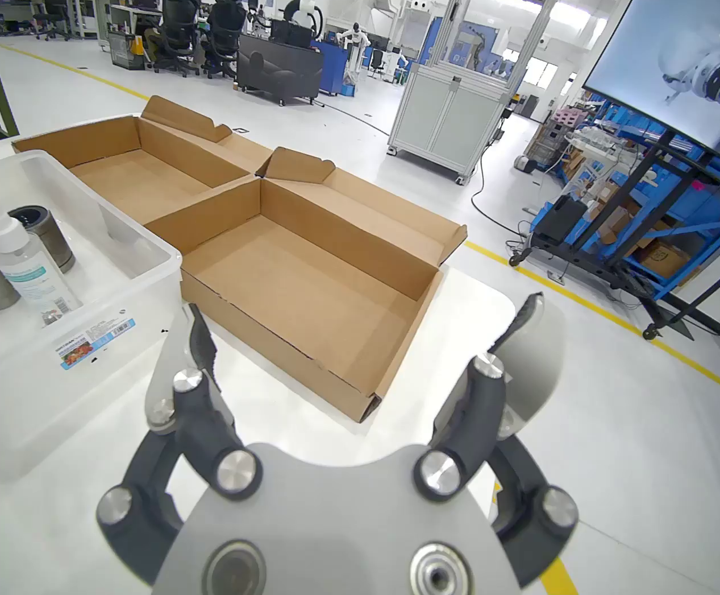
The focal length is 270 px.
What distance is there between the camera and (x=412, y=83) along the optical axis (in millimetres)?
2220

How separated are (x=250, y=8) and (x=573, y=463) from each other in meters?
5.314

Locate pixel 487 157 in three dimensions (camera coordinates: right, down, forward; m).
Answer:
(1.749, -1.930, 3.625)

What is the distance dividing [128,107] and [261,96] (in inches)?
67.09

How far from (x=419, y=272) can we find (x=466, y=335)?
0.375 feet

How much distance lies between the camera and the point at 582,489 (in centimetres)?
87.5

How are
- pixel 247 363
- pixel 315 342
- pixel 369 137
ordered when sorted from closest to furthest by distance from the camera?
pixel 247 363, pixel 315 342, pixel 369 137

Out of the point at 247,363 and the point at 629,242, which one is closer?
the point at 247,363

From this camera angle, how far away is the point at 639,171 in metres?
1.457

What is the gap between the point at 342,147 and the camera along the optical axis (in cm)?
261.9

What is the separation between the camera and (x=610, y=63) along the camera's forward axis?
111.7 cm

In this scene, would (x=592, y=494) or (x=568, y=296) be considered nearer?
(x=592, y=494)

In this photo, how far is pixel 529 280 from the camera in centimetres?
172.4

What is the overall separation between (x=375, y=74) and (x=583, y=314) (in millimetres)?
6508

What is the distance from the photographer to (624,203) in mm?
1901

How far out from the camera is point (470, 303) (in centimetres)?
44.7

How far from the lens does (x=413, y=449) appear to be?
64 millimetres

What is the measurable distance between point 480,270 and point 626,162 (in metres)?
1.217

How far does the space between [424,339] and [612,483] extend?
1.132 meters

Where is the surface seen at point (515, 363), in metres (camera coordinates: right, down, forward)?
(0.048, 0.021, 0.086)

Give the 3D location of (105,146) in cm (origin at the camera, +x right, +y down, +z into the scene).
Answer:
(-47.7, -28.2, 45.0)

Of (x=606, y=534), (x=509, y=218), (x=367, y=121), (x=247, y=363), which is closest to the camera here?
(x=247, y=363)

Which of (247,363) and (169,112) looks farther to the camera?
(169,112)
